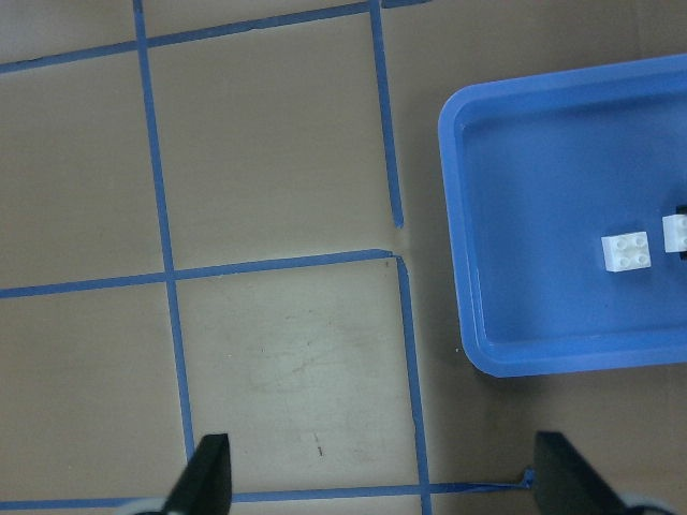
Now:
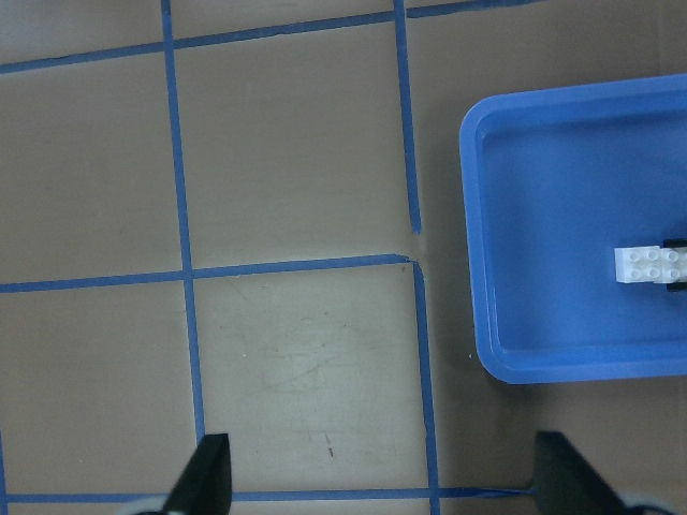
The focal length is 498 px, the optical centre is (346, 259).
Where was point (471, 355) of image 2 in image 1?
[458, 349]
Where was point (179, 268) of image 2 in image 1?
[161, 270]
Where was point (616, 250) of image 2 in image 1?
[603, 239]
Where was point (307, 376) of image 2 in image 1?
[293, 375]
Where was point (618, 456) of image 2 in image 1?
[610, 447]
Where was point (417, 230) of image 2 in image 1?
[399, 224]
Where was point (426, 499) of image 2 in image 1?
[417, 495]
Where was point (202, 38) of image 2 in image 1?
[176, 35]
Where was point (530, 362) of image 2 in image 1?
[518, 354]
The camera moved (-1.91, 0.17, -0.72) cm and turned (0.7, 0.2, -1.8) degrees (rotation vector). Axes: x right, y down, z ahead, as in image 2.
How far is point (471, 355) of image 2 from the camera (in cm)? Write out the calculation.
Match in image 1: (458, 349)
Lens distortion: small
Without the rotation = (458, 349) rotated by (-0.7, -0.2, 1.8) degrees = (453, 359)
Disparity in x = 453 - 471 = -18 px
Pixels from centre = 453 - 346 = 107 px
Depth = (focal length * move right - pixels from centre * move ahead) / disparity = (498 * (-1.91) - 107 * (-0.72)) / (-18) = (-951.18 - (-77.04)) / (-18) = -874.14 / (-18) = 48.6 cm
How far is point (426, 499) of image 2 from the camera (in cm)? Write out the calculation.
Match in image 1: (417, 495)
Lens distortion: small
Without the rotation = (417, 495) rotated by (-0.7, -0.2, 1.8) degrees = (408, 504)
Disparity in x = 408 - 426 = -18 px
Pixels from centre = 408 - 346 = 62 px
Depth = (focal length * move right - pixels from centre * move ahead) / disparity = (498 * (-1.91) - 62 * (-0.72)) / (-18) = (-951.18 - (-44.64)) / (-18) = -906.54 / (-18) = 50.4 cm
